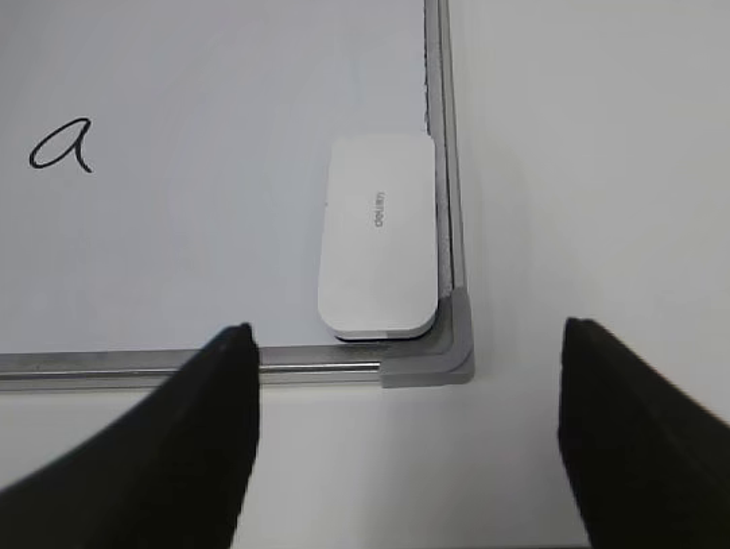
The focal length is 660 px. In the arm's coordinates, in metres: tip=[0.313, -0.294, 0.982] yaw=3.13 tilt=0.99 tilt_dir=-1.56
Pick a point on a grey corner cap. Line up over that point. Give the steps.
Grey corner cap: at (438, 359)
Going straight down, the gripper lands at: (416, 535)
Offset right in the image ~ 0.013 m
Offset up in the image ~ 0.076 m
Image right, in the arm's axes = (cos(yaw), sin(yaw)) = (cos(3.13), sin(3.13)) = (-1.000, 0.012)
Image up, in the arm's axes = (-sin(yaw), cos(yaw)) = (-0.012, -1.000)
Move = offset right * image right + offset up * image up = 0.013 * (-1.000, 0.012) + 0.076 * (-0.012, -1.000) = (-0.014, -0.076) m
New position = tip + move = (0.313, -0.294) + (-0.014, -0.076) = (0.299, -0.370) m
Length of the move = sqrt((-0.014)**2 + (-0.076)**2) = 0.077 m
Lined up before moving (within 0.02 m)? 0.077 >= 0.02, so no
